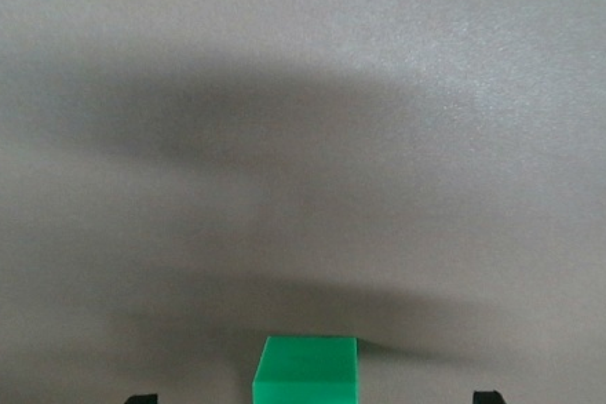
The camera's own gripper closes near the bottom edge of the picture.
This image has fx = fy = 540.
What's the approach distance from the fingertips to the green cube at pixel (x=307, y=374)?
~1.8 centimeters
